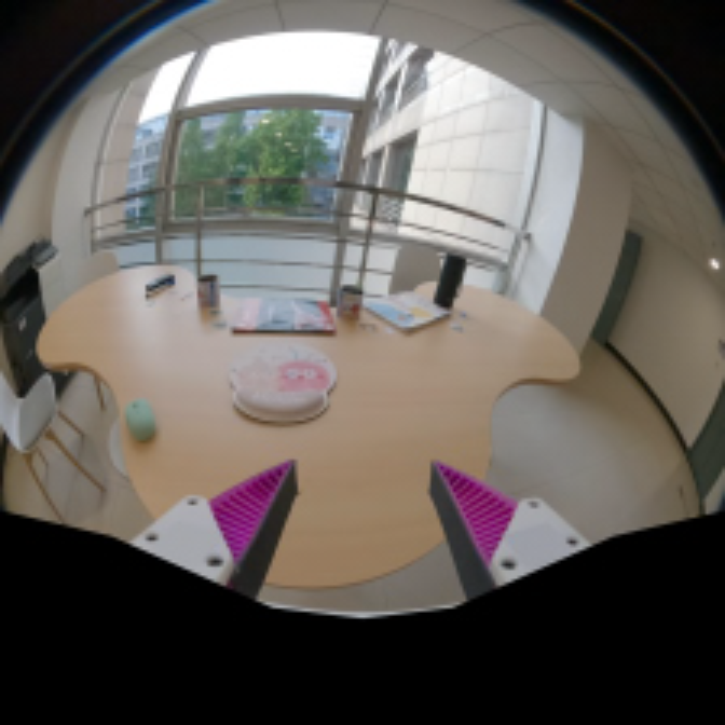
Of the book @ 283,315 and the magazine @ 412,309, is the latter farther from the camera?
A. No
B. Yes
B
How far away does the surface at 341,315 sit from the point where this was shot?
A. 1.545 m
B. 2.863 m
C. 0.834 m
C
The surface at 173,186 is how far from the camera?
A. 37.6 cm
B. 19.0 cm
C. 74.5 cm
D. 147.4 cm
D
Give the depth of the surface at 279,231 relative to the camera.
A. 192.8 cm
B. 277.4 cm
A
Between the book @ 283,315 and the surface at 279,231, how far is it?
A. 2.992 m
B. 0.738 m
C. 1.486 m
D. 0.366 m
C
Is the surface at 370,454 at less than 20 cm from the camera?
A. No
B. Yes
A
